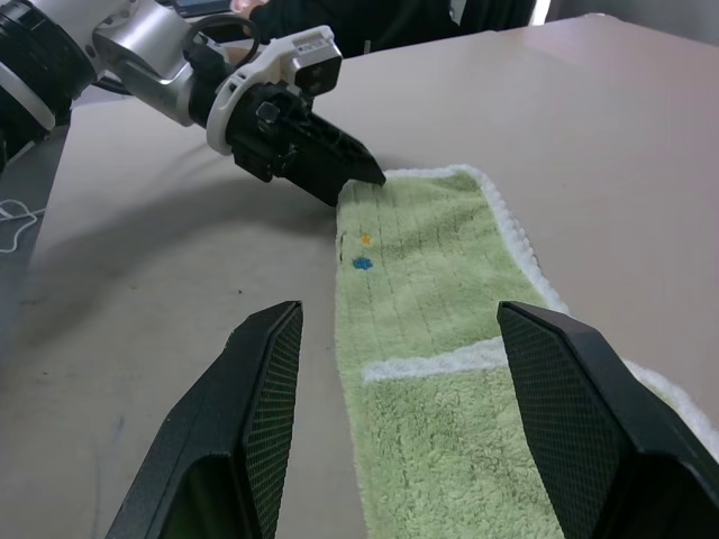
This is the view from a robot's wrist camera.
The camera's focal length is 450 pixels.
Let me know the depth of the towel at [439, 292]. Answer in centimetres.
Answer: It's roughly 25.5 cm from the lens.
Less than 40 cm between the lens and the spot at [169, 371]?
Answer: yes
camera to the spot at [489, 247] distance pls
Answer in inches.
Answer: It's roughly 11.2 in from the lens.
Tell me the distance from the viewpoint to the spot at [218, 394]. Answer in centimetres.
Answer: Its depth is about 6.7 cm.
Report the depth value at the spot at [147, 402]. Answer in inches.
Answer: Approximately 8.6 in.
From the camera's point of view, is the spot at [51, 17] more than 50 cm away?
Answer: no
